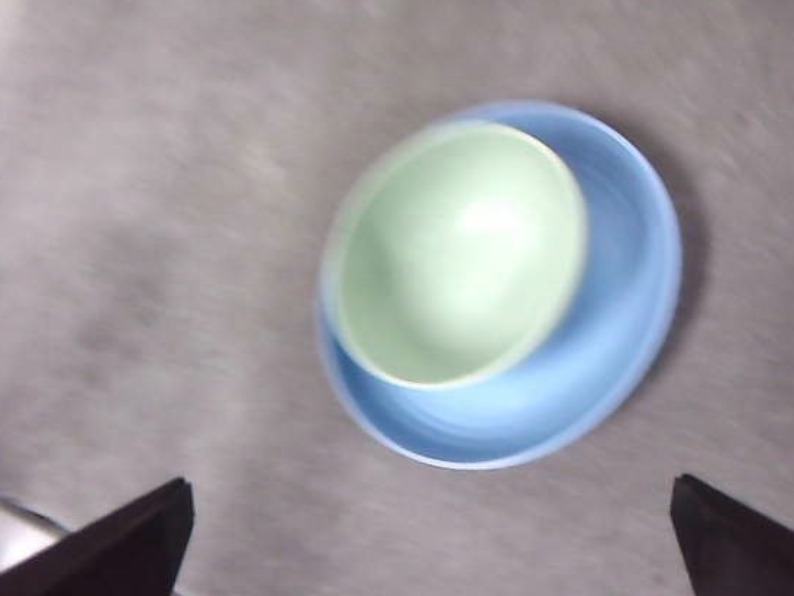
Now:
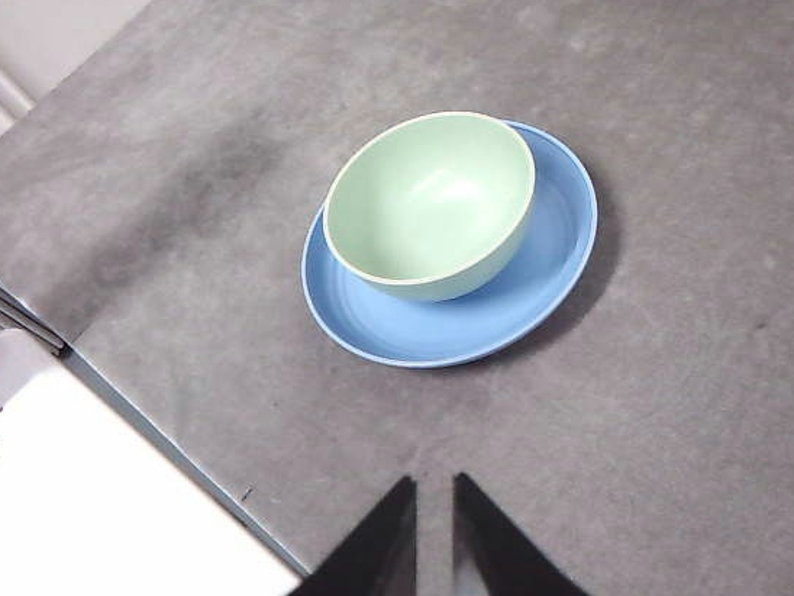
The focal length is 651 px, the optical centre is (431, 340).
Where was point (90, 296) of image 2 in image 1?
[21, 447]
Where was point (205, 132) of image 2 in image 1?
[67, 239]
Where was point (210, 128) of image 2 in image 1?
[70, 233]
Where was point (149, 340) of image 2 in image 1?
[85, 476]
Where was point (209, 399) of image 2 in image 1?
hidden
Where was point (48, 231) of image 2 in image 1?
out of view
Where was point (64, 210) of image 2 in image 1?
out of view
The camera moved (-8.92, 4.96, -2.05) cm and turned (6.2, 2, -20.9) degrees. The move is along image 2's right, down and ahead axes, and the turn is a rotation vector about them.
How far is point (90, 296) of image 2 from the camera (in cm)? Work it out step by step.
In image 1: (21, 447)
Lens distortion: small
Corrected for the turn = (21, 447) rotated by (-6.2, -2, 20.9) degrees = (-41, 358)
Shift in x = -41 - 90 = -131 px
Pixels from centre = -41 - 431 = -472 px
Depth = (focal length * move right - pixels from centre * move ahead) / shift = (651 * (-8.92) - (-472) * (-2.05)) / (-131) = (-5806.92 - 967.6) / (-131) = -6774.52 / (-131) = 51.7 cm
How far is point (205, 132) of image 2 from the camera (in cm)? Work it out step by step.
In image 1: (67, 239)
Lens distortion: small
Corrected for the turn = (67, 239) rotated by (-6.2, -2, 20.9) degrees = (93, 181)
Shift in x = 93 - 205 = -112 px
Pixels from centre = 93 - 431 = -338 px
Depth = (focal length * move right - pixels from centre * move ahead) / shift = (651 * (-8.92) - (-338) * (-2.05)) / (-112) = (-5806.92 - 692.9) / (-112) = -6499.82 / (-112) = 58.0 cm
